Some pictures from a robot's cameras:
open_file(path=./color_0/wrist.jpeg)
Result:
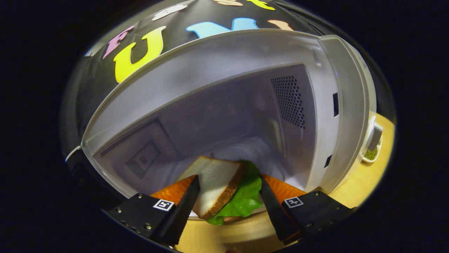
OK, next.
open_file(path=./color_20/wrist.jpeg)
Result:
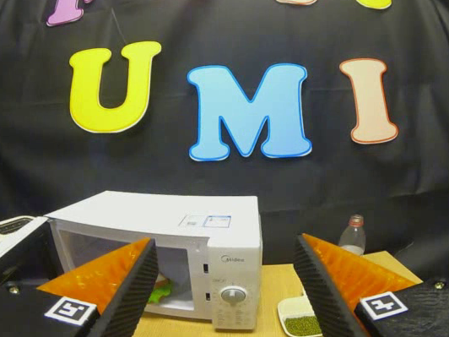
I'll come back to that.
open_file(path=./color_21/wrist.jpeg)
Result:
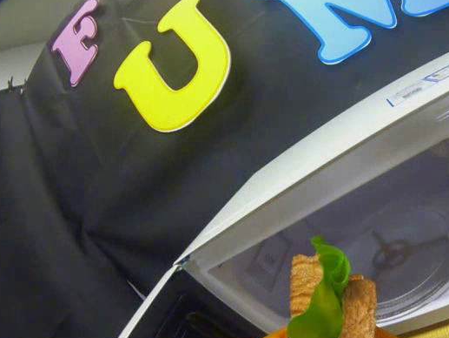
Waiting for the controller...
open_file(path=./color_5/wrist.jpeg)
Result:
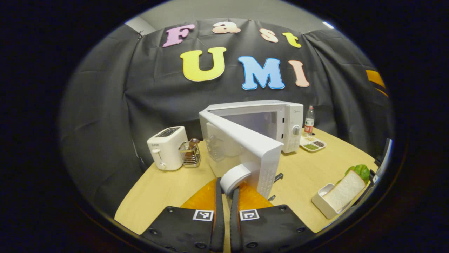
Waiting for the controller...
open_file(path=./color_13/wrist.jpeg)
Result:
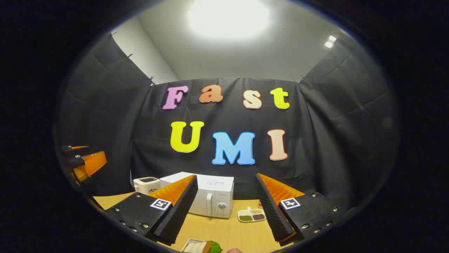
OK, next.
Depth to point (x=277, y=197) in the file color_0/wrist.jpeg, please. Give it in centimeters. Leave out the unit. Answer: 7.7
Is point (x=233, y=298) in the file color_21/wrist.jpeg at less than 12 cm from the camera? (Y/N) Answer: N
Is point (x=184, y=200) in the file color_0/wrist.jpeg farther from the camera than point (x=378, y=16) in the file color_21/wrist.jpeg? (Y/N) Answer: N
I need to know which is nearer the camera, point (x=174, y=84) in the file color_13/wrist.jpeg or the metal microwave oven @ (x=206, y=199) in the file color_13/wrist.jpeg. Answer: metal microwave oven @ (x=206, y=199) in the file color_13/wrist.jpeg
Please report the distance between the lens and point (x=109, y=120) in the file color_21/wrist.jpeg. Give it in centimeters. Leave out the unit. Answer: 72.6
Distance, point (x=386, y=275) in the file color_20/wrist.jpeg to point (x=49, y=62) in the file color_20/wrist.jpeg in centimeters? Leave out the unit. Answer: 104.6
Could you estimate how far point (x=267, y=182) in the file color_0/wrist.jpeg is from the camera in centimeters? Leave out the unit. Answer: 11.1
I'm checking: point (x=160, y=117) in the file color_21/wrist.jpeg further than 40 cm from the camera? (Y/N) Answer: Y
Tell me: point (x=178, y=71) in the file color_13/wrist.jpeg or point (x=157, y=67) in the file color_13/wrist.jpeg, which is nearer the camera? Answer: point (x=157, y=67) in the file color_13/wrist.jpeg
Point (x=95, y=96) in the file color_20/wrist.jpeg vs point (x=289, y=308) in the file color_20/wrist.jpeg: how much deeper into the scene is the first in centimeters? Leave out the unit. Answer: 25.9
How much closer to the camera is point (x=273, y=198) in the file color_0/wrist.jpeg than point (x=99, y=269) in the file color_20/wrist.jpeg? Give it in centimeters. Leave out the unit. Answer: 3.7
